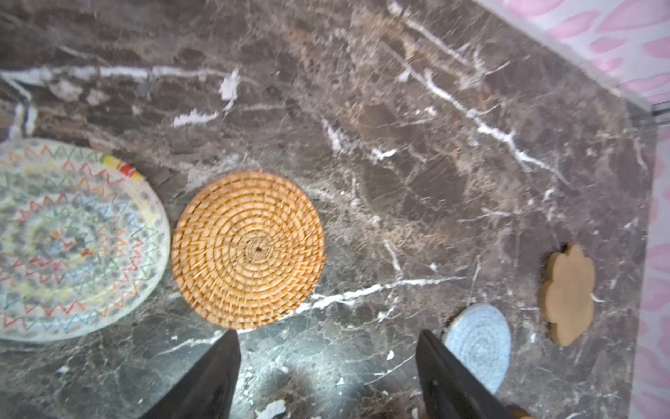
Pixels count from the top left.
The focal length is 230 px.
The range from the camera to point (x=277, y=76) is 17.9 centimetres.
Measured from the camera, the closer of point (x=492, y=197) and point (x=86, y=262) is point (x=86, y=262).
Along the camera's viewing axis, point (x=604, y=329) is 36.1 centimetres out.
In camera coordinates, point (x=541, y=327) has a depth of 30.3 centimetres.
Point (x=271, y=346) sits 18.3 centimetres from the camera.
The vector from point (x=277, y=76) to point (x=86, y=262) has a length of 16.7 centimetres.
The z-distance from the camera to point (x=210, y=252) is 16.2 centimetres.
